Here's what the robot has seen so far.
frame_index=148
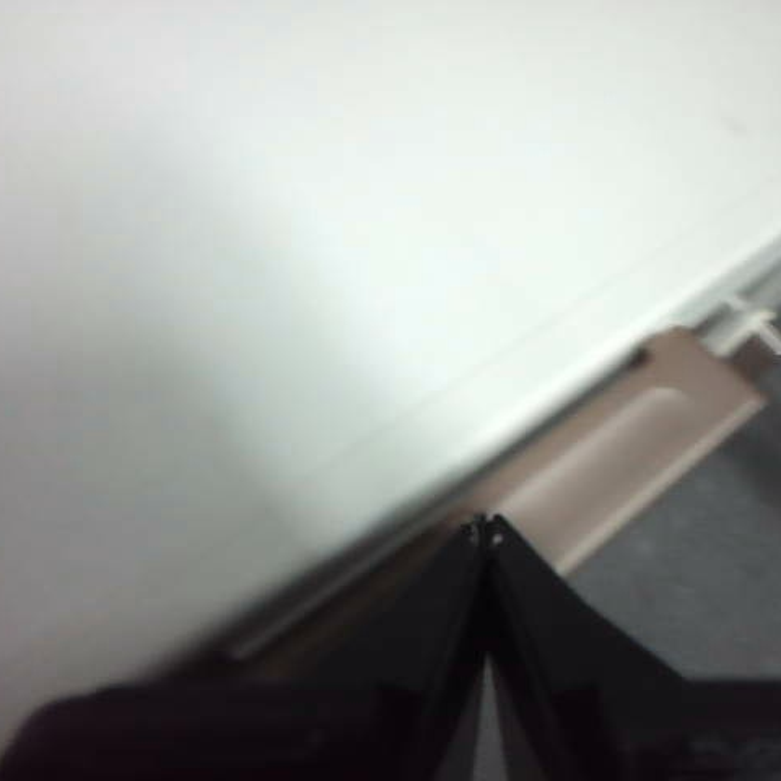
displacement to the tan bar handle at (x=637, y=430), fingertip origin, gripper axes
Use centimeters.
3.2 to the right; 0.8 up; 4.1 forward

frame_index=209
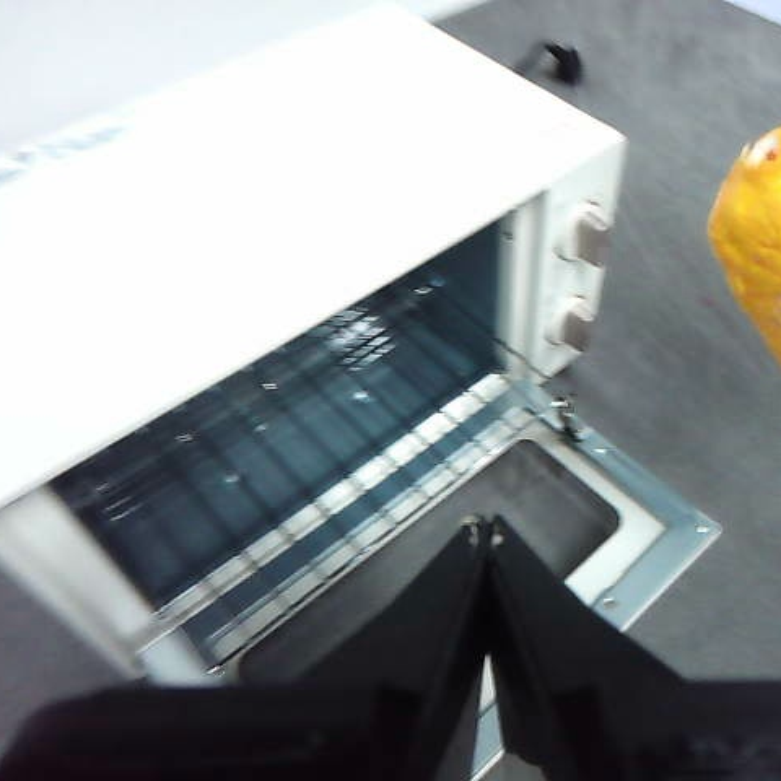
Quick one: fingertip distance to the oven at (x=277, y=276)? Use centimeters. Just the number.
24.8

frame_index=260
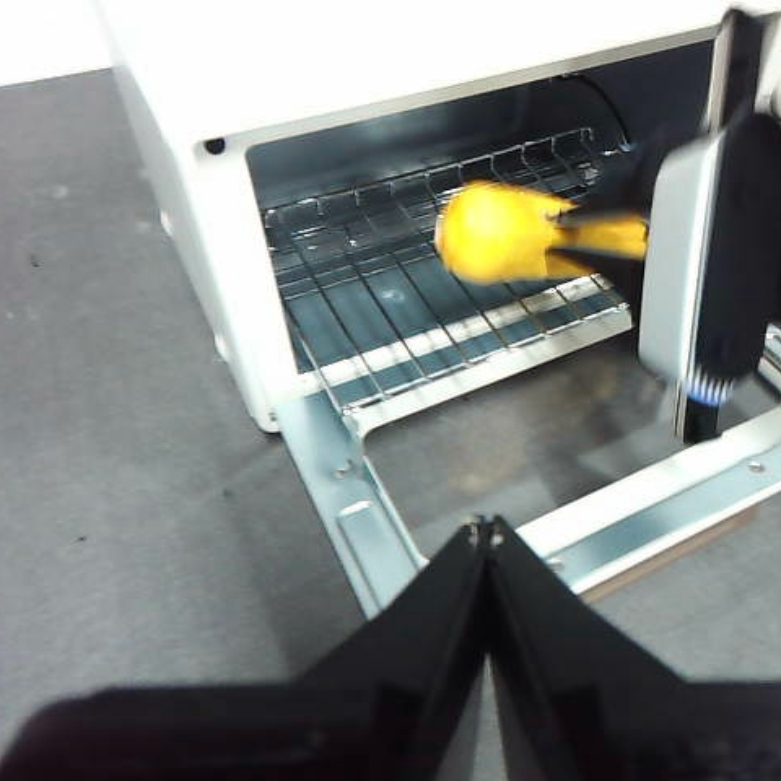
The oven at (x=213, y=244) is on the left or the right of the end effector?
left

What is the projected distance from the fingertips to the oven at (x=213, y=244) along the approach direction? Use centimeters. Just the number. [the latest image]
19.5

